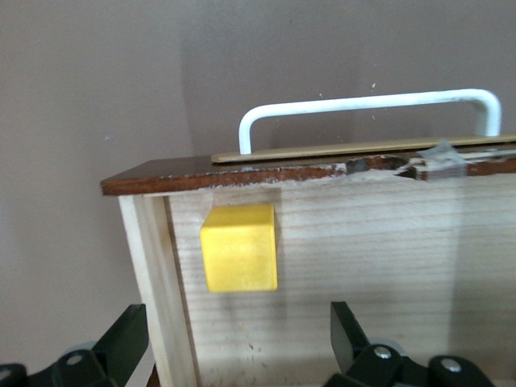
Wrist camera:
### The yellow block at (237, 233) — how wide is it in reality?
46 millimeters.

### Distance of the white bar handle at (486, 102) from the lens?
176 millimeters.

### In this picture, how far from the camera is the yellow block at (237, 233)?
194 millimeters.

